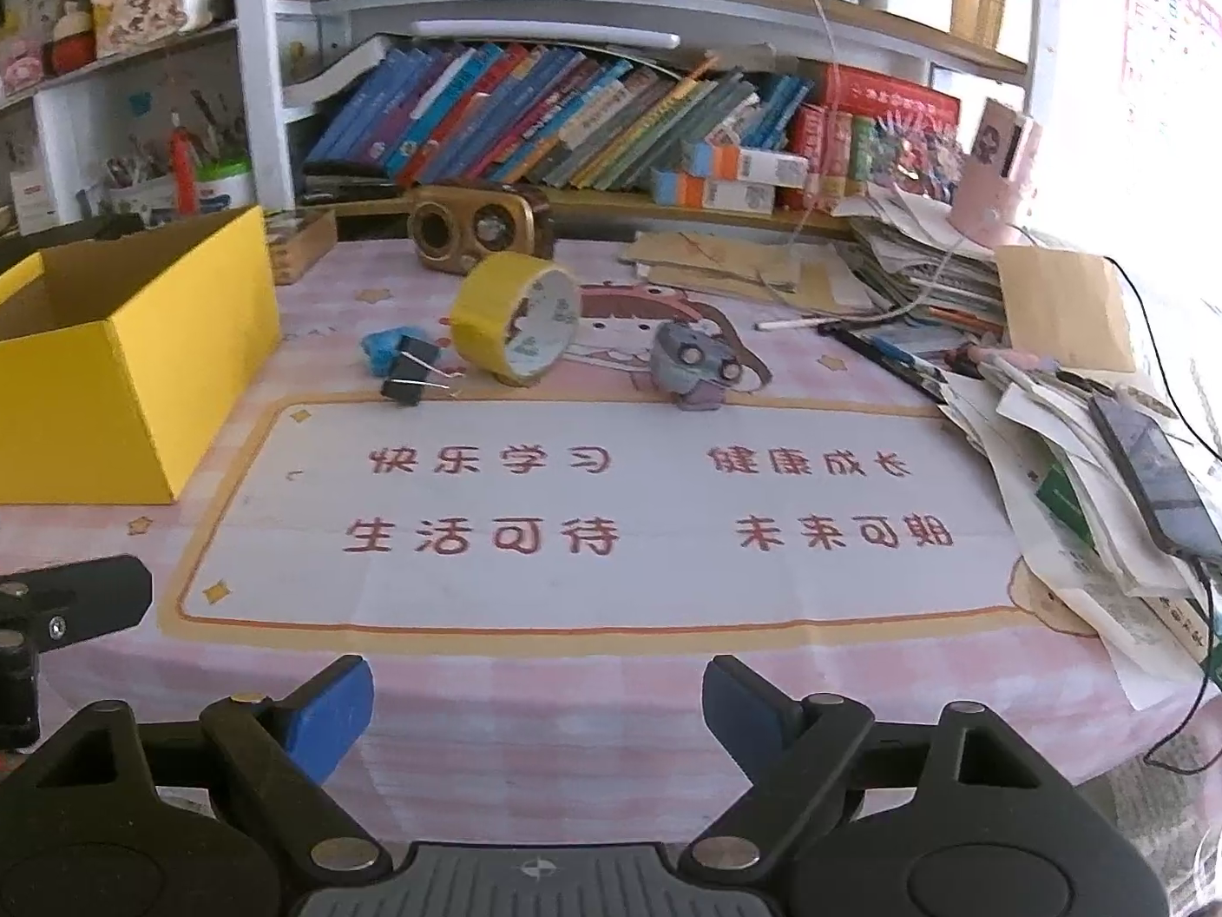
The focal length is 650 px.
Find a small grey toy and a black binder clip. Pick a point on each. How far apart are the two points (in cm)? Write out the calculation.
Small grey toy: at (693, 365), depth ≈ 38.2 cm
Black binder clip: at (411, 378), depth ≈ 39.7 cm
Difference across the image ≈ 17.4 cm
Depth difference = 39.7 - 38.2 = 1.5 cm
Distance = √(difference across the image² + depth difference²) = √(17.4² + 1.5²) = 17.5 cm
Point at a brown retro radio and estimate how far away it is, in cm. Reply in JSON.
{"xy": [481, 226], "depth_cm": 53.8}
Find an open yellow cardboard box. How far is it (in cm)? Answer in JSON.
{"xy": [90, 378], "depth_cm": 27.3}
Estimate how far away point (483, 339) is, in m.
0.394
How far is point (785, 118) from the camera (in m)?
0.649
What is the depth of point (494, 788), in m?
0.232
